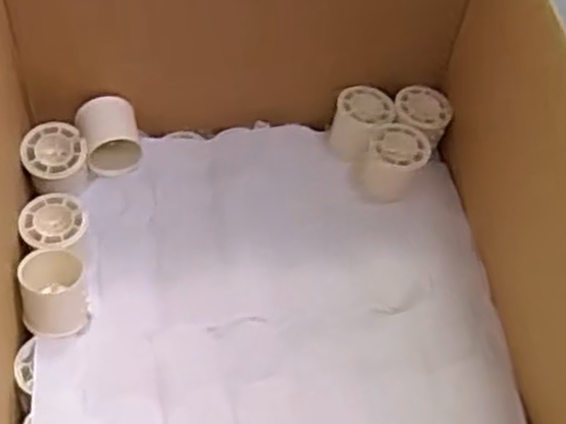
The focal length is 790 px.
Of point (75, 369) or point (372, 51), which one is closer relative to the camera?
point (75, 369)

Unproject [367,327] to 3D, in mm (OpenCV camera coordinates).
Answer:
(71, 97, 654)

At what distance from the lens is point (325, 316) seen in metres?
0.660

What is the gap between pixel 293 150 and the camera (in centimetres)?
77.4

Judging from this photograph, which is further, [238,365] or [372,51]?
[372,51]

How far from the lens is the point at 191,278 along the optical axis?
2.206ft

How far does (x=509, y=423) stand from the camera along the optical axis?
0.625 meters

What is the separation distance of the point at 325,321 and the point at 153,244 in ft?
0.542

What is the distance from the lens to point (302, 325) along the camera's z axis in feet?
2.145

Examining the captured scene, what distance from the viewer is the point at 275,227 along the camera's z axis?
0.717 metres

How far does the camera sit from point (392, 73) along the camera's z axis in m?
0.762

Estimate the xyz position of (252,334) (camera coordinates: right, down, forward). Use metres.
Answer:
(-0.025, 0.102, 0.648)

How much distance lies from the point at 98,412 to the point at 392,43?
0.418m

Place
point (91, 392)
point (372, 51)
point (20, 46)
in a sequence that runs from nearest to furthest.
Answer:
point (91, 392) → point (20, 46) → point (372, 51)

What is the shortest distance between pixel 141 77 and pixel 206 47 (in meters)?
0.067

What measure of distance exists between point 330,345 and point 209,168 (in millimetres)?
215

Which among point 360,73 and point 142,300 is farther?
point 360,73

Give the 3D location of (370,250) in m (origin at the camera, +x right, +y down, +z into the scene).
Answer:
(0.079, 0.035, 0.706)

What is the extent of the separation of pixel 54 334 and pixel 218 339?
0.131 m

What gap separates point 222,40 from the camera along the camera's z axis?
2.334 feet

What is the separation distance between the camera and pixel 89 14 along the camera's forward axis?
0.661 m

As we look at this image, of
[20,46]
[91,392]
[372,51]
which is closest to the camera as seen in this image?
[91,392]

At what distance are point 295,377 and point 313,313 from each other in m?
0.061
